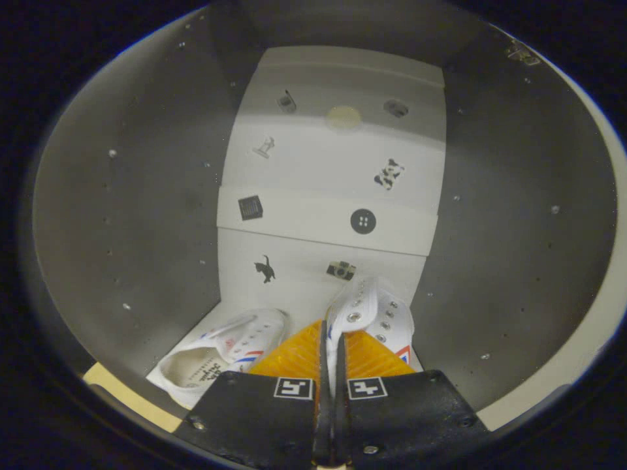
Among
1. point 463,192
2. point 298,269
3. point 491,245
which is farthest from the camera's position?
point 298,269

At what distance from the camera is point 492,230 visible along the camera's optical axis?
6.07 inches

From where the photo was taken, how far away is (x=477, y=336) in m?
0.137

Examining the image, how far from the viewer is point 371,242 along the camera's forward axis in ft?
0.972

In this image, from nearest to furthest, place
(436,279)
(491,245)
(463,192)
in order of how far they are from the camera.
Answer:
(491,245) → (463,192) → (436,279)

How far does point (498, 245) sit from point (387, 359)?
0.537ft

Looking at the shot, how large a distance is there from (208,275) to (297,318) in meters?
0.169

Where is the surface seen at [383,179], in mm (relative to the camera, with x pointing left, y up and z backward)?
(-98, 92, -280)

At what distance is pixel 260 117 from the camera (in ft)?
0.916

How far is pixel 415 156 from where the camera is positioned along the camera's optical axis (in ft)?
0.879

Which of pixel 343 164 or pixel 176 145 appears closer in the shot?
pixel 176 145

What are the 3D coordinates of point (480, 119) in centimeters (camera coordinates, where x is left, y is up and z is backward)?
(-20.2, 16.8, -15.2)

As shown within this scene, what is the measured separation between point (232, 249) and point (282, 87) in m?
0.324

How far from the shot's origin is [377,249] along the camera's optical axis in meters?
0.297

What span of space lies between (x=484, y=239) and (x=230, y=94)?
0.407 meters

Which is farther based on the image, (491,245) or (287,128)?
(287,128)

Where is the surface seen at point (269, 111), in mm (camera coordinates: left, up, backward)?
(75, 228, -276)

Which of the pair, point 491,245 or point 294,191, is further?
point 294,191

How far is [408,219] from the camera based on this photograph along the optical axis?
0.285m

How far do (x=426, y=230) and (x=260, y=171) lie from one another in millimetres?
269

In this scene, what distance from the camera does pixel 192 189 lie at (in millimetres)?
237

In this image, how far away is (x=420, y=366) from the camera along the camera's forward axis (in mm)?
218

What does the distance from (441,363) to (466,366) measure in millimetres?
53
